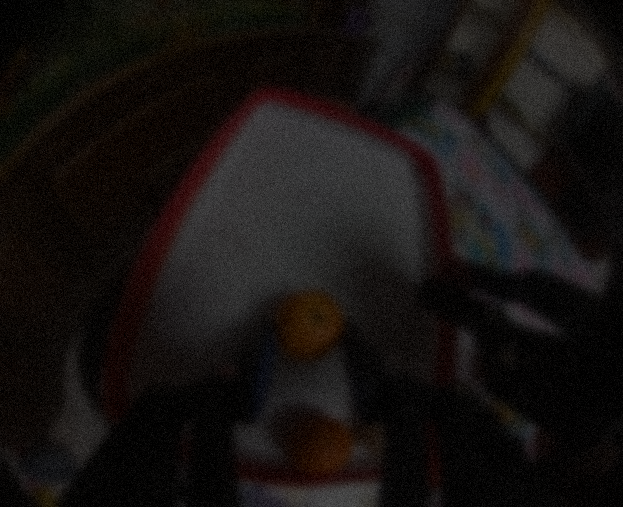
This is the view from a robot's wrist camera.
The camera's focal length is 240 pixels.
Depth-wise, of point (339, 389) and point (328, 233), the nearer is point (339, 389).
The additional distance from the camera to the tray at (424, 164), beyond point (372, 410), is 0.16 m.
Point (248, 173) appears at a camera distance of 0.18 m.
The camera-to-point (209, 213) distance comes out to 0.15 m.
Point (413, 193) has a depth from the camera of 0.22 m.
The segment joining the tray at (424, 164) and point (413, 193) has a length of 0.04 m.
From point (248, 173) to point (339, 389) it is 0.17 m.
